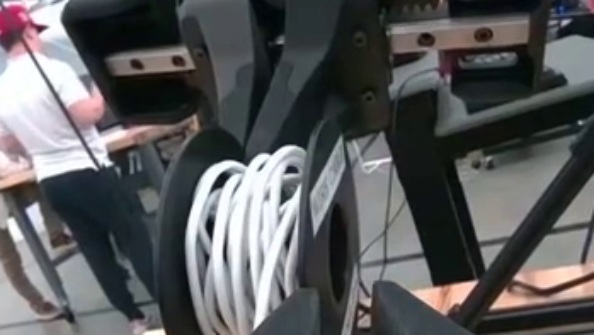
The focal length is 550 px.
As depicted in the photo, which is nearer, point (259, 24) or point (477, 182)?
point (259, 24)

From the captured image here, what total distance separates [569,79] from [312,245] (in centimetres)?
88.9

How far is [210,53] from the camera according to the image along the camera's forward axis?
0.660ft

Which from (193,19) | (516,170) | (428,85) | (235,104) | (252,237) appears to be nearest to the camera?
(252,237)

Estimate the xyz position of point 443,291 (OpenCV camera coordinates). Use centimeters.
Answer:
(19.5, 16.6, 72.1)

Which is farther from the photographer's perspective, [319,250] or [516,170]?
[516,170]

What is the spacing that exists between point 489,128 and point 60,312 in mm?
3375

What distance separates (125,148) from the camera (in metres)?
2.749

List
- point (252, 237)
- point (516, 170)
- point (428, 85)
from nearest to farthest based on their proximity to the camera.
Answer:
point (252, 237) → point (428, 85) → point (516, 170)

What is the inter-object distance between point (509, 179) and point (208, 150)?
3.317 meters

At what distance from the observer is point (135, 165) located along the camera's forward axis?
114.88 inches

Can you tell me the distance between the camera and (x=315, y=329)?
0.266ft

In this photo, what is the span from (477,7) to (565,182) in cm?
32.8

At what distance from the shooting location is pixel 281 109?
0.175 m

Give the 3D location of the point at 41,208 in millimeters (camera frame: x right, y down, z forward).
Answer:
(-1594, 258, 3438)

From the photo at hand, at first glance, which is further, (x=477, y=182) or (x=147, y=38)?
(x=477, y=182)

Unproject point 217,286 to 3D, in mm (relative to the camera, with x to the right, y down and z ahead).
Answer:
(-17, 26, 118)

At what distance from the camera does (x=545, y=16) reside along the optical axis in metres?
0.192

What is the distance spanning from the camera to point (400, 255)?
2.604 meters

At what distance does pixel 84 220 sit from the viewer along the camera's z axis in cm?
262.3

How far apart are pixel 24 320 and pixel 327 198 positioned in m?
4.208

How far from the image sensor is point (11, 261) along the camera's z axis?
3345 millimetres

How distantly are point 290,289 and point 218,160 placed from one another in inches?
1.74
